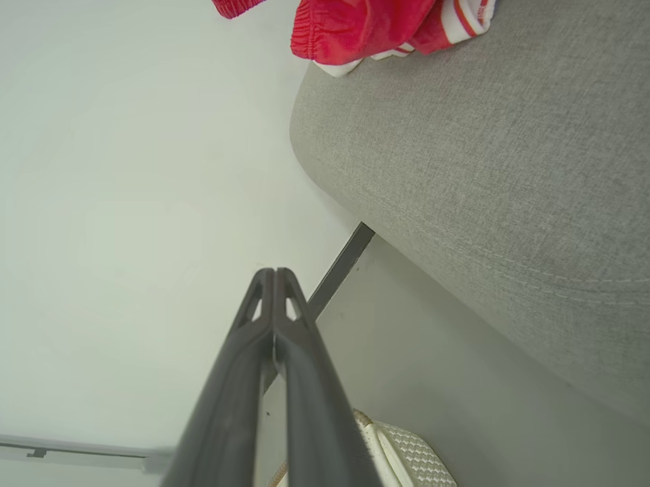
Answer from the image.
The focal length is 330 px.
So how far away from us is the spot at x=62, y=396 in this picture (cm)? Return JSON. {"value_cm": 67.3}
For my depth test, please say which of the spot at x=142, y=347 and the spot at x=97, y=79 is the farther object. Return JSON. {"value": "spot at x=142, y=347"}
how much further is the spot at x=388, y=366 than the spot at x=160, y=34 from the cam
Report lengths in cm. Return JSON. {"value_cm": 15.3}
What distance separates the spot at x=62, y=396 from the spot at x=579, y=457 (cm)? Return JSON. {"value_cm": 95.2}
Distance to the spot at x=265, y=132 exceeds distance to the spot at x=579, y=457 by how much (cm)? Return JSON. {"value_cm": 21.5}
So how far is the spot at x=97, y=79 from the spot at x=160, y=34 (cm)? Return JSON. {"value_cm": 11.2}
